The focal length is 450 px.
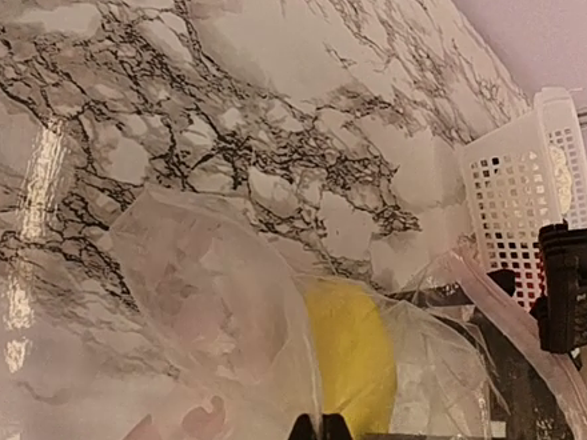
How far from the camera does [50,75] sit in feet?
0.553

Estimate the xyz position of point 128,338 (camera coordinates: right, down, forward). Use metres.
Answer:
(-0.072, 0.052, 0.185)

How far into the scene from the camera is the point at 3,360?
14.4cm

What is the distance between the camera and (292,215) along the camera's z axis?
10.41 inches

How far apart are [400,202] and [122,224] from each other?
0.229 m

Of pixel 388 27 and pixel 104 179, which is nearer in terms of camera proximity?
pixel 104 179

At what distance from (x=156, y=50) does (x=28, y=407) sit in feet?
0.572

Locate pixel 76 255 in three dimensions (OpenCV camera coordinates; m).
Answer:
(-0.090, 0.015, 0.172)

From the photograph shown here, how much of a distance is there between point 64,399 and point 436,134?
37.8cm

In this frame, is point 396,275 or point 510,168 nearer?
point 396,275

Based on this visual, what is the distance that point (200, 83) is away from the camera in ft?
0.741

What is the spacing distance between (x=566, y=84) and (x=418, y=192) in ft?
1.818

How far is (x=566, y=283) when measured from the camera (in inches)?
5.96

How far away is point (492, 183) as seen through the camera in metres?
0.402

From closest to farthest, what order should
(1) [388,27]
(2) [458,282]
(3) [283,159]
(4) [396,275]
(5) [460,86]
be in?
(2) [458,282] < (3) [283,159] < (4) [396,275] < (1) [388,27] < (5) [460,86]

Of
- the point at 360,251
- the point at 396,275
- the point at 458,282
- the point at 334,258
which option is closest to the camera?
the point at 458,282

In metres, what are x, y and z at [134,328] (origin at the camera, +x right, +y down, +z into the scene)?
(-0.070, 0.048, 0.187)

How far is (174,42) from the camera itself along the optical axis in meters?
0.216

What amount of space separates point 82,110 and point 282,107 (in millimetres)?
125

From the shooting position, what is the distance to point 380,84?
351mm

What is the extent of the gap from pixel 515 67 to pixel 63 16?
706 mm

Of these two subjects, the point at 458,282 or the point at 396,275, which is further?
the point at 396,275

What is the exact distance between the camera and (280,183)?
10.25 inches
